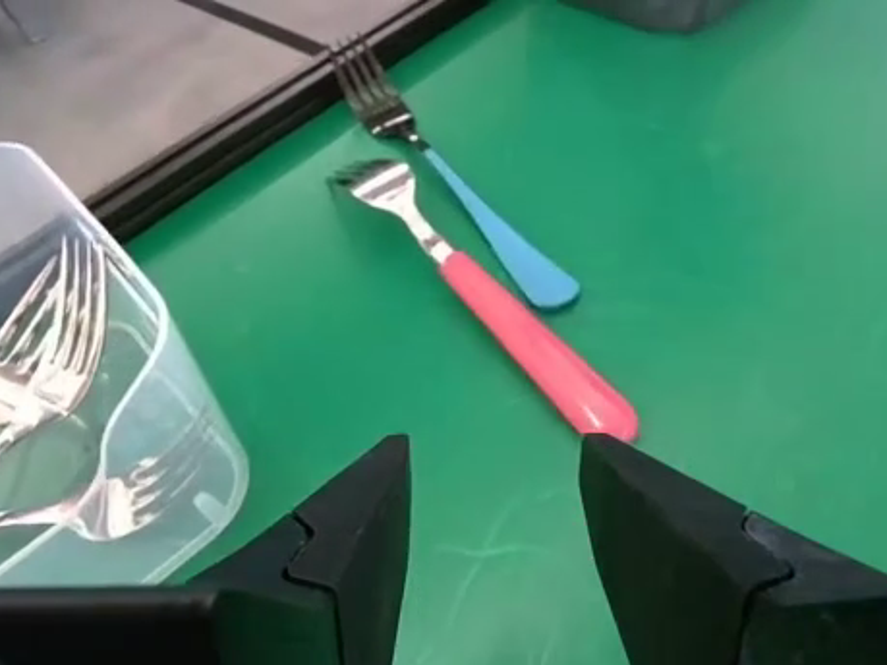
Question: If the camera had to dodge the pink handle, which way should it dodge, left or right?
Answer: Left

Question: In the picture, is moving to the pink handle from the centre a move away from or towards the right edge?
Answer: Towards

